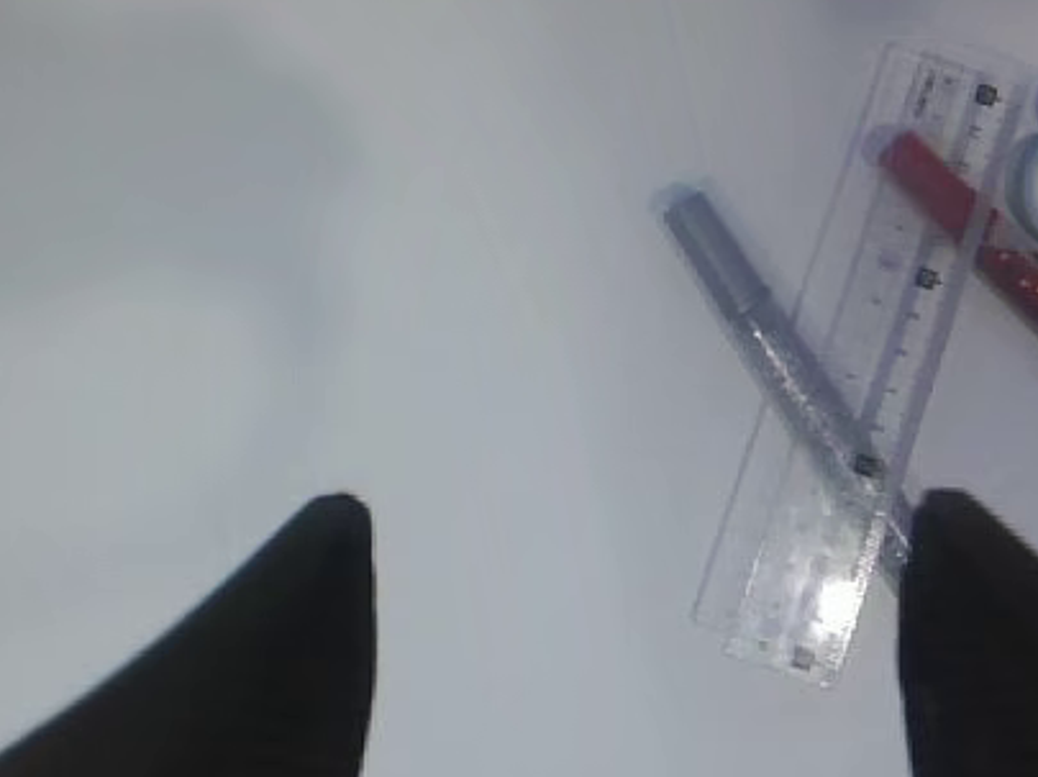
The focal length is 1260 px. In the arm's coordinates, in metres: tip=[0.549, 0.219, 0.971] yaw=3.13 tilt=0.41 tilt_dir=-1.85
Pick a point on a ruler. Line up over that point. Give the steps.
Ruler: at (857, 352)
Spot straight below the gripper: (538, 396)
Gap right in the image ≈ 0.082 m
Gap up in the image ≈ 0.012 m
Image right, in the arm's axes = (cos(yaw), sin(yaw)) = (cos(3.13), sin(3.13)) = (-1.000, 0.012)
Image up, in the arm's axes = (-sin(yaw), cos(yaw)) = (-0.012, -1.000)
Move = gap right × image right + gap up × image up = 0.082 × (-1.000, 0.012) + 0.012 × (-0.012, -1.000) = (-0.082, -0.011) m
Goal = tip + move = (0.549, 0.219) + (-0.082, -0.011) = (0.467, 0.208) m
Length of the move = √((-0.082)² + (-0.011)²) = 0.083 m
Lined up to begin with (within 0.02 m)? 0.083 ≥ 0.02, so no
